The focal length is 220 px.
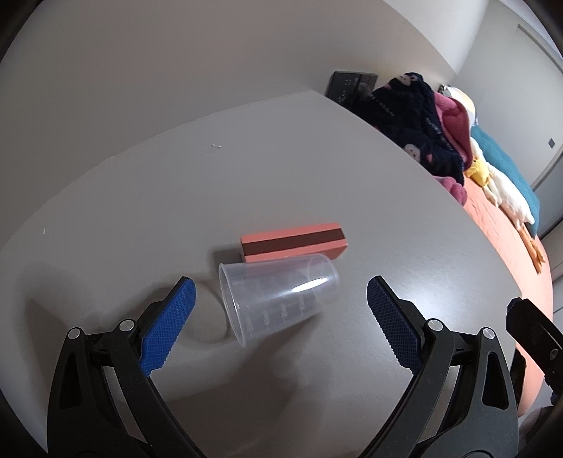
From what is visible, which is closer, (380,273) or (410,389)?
(410,389)

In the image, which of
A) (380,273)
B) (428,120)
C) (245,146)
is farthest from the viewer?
(428,120)

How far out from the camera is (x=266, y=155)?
0.197m

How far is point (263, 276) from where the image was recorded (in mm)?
99

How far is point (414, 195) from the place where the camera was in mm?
210

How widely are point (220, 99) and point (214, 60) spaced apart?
0.176 feet

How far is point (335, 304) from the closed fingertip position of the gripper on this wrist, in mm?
40

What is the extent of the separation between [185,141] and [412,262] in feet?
0.790

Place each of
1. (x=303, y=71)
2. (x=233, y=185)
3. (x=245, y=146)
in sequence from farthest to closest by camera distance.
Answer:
(x=303, y=71), (x=245, y=146), (x=233, y=185)

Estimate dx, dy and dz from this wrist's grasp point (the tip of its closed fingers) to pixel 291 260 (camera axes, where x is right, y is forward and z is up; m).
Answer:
(0.006, -0.015, 0.015)

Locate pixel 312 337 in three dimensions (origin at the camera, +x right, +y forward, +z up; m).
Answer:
(0.019, 0.118, -0.069)

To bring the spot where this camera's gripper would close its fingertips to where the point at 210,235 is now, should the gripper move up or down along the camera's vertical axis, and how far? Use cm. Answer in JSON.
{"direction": "up", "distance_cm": 2.7}

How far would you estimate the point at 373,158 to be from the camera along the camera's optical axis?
23.0 centimetres

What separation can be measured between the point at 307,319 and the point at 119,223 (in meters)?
0.153

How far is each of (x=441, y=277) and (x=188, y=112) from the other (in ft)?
1.012

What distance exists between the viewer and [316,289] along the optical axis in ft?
0.347

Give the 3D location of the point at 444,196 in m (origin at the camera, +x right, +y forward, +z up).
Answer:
(0.215, 0.226, 0.037)

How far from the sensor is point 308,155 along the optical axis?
20.7 centimetres

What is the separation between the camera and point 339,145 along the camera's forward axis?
229mm

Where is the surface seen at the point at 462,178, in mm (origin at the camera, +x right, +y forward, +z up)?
(361, 315, 91)

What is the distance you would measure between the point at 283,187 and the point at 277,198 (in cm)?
1.3

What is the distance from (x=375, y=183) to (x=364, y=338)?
0.149m

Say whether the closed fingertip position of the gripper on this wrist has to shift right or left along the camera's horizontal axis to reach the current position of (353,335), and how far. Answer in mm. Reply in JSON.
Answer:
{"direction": "right", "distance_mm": 46}

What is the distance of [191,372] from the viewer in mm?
93

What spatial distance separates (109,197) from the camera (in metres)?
0.141

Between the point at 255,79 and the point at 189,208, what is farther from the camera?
the point at 255,79

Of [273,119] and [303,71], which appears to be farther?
[303,71]
